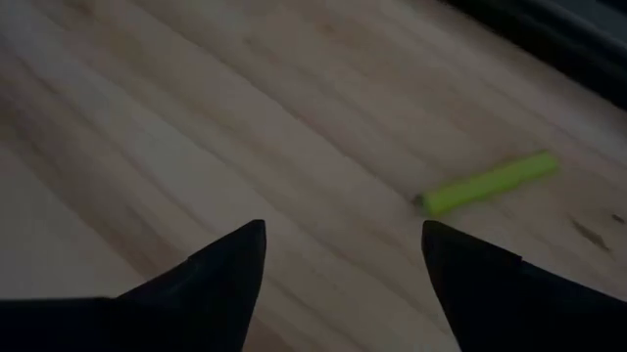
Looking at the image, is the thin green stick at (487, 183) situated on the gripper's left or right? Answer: right
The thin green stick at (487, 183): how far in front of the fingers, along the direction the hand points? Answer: 8.2 cm
